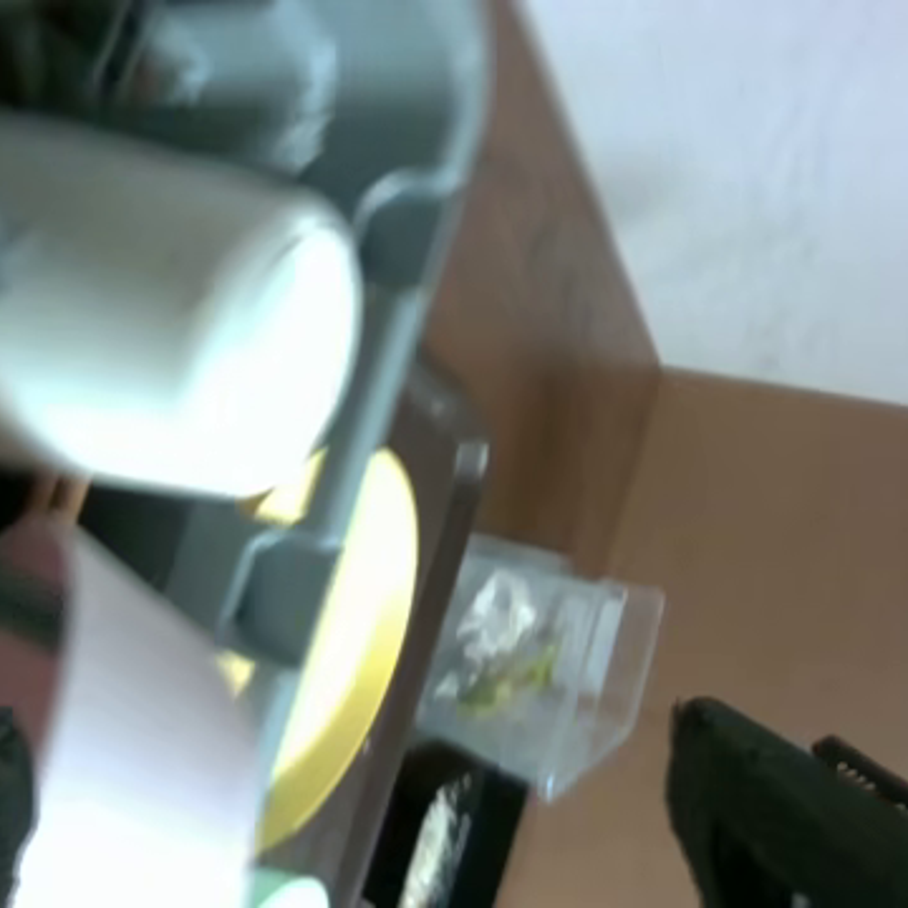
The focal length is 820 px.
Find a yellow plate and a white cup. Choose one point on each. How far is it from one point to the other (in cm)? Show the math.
Yellow plate: at (361, 631), depth ≈ 42.5 cm
White cup: at (142, 366), depth ≈ 13.7 cm
Gap in the image plane ≈ 11.5 cm
Depth gap = 42.5 - 13.7 = 28.8 cm
Distance = √(gap in the image plane² + depth gap²) = √(11.5² + 28.8²) = 31.0 cm
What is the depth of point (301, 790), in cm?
39.3
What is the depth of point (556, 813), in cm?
98.3
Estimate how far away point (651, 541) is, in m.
0.987
